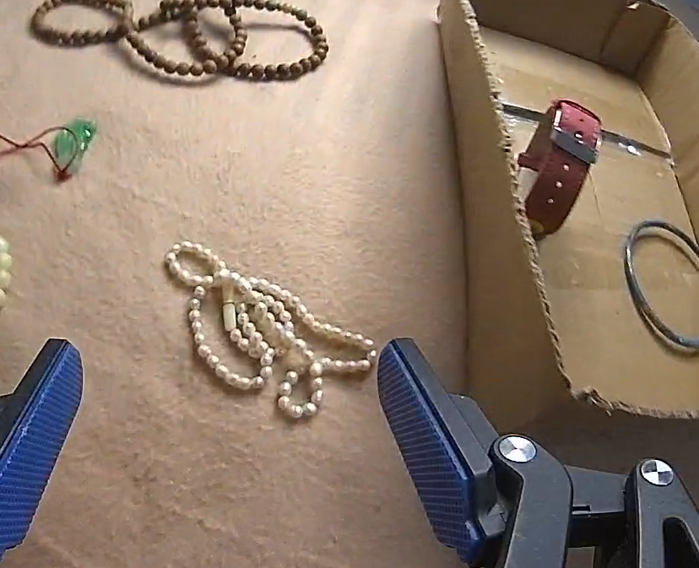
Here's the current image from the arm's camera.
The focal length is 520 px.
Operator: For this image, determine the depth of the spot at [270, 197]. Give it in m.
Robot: Around 0.205 metres
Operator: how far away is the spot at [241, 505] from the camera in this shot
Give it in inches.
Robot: Around 6.0 inches
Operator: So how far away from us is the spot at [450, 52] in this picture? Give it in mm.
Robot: Around 244 millimetres
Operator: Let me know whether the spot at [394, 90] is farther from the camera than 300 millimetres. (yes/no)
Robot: No
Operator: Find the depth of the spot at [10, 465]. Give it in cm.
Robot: Around 6.6 centimetres
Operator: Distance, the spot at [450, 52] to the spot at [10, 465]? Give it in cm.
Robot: Around 25.4 centimetres
